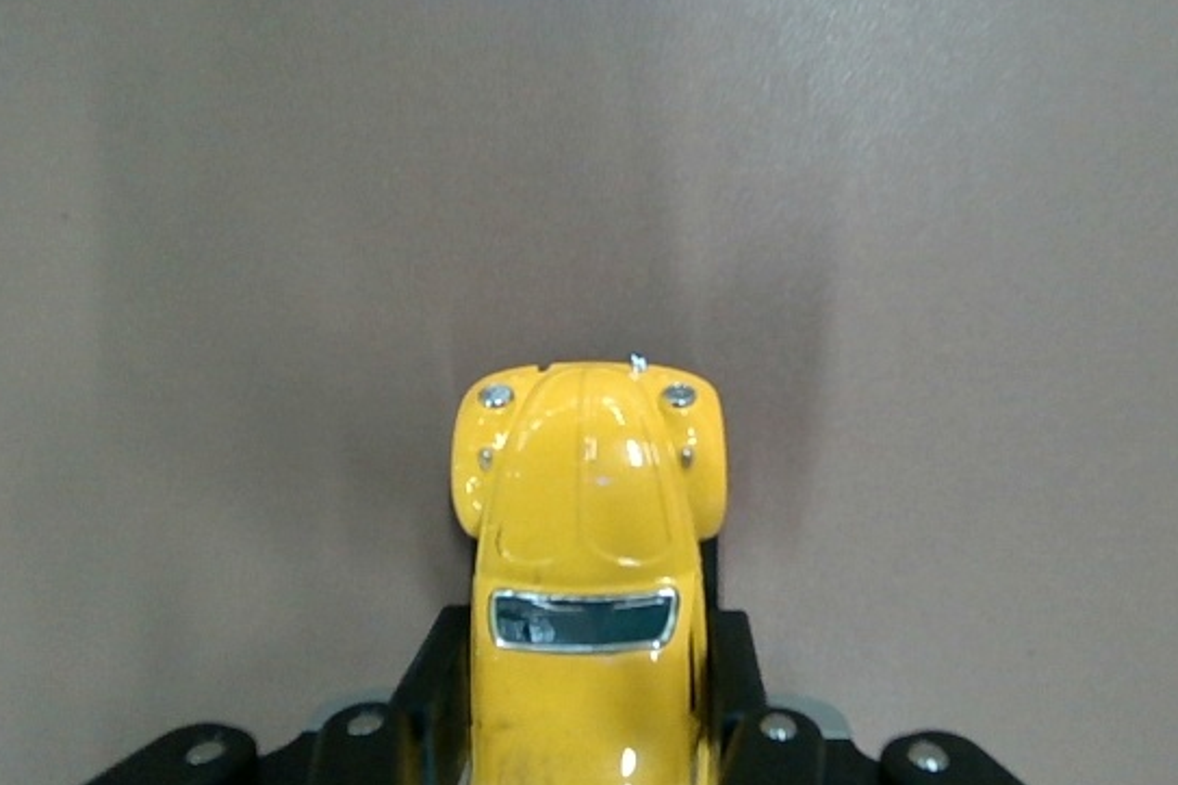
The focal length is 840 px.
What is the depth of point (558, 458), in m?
0.13
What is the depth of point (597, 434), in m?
0.13
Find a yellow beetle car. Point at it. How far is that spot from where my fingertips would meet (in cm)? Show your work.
Where the fingertips would meet: pixel (598, 655), depth ≈ 16.4 cm
Yellow beetle car: pixel (589, 465), depth ≈ 13.3 cm
Ahead = object depth - fingertip depth = 13.3 - 16.4 = -3.1 cm
Right of the fingertips ≈ 0.1 cm
Down from the fingertips ≈ -4.2 cm
Distance = √(ahead² + right² + down²) = √((-3.1)² + 0.1² + (-4.2)²) = 5.2 cm
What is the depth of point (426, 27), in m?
0.16
